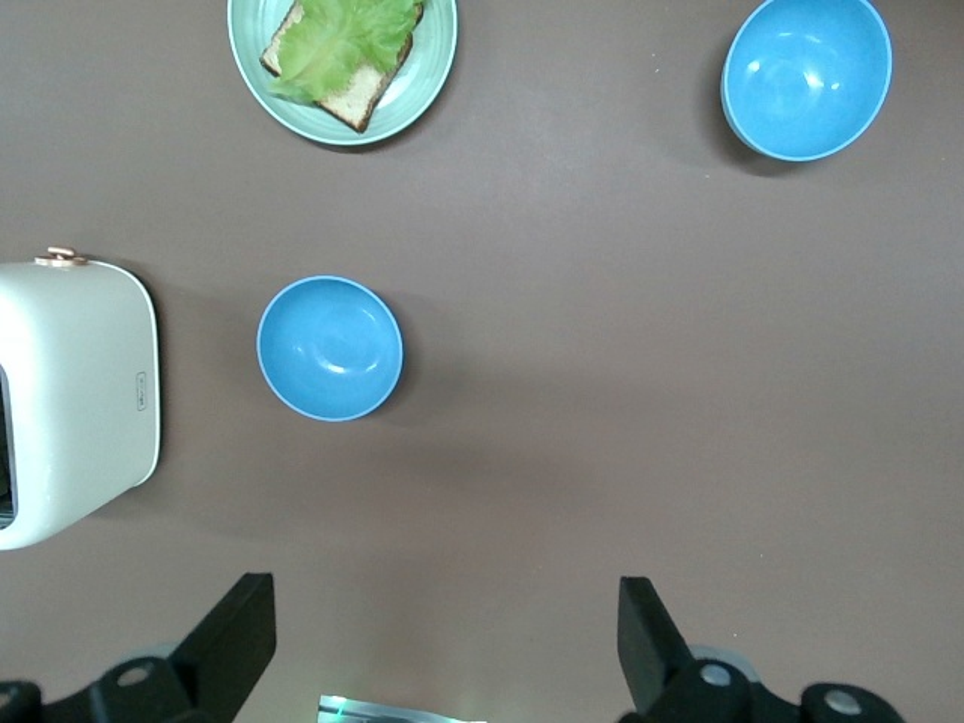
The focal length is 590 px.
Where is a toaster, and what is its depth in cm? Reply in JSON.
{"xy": [79, 323], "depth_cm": 47.4}
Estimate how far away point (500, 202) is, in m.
0.551
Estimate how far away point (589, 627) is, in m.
0.647
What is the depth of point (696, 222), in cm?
54.9
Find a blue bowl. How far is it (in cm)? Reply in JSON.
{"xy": [805, 83], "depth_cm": 51.0}
